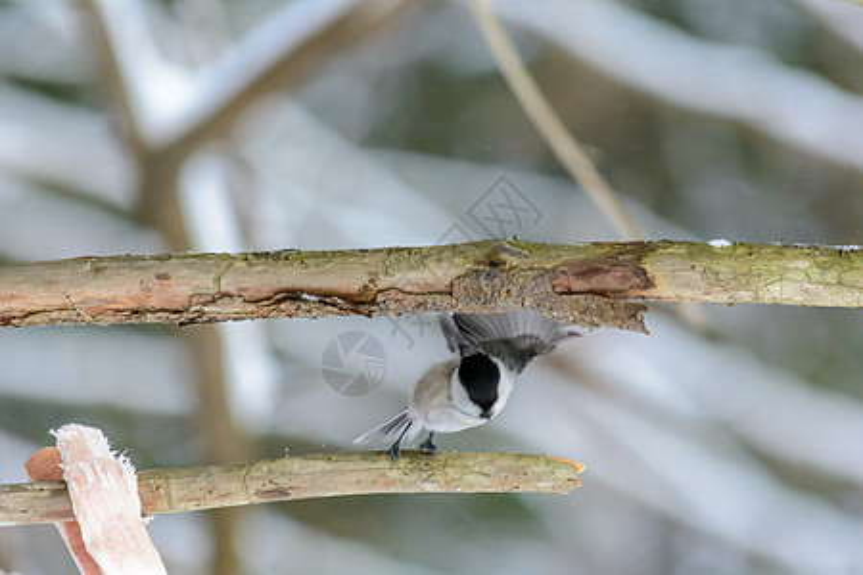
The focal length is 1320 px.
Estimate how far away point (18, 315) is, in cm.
48.8
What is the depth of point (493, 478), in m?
0.508
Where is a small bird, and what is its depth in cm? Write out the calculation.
Position in the image: (470, 376)
Edges: (357, 443), (545, 317)
Span in pixels = sqrt((545 - 357)^2 + (443 - 317)^2) = 226 px
True span: about 9.3 cm
Distance = focal length * true span / span in pixels = 1320 * 9.3 / 226 = 54.3 cm
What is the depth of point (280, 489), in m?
0.504
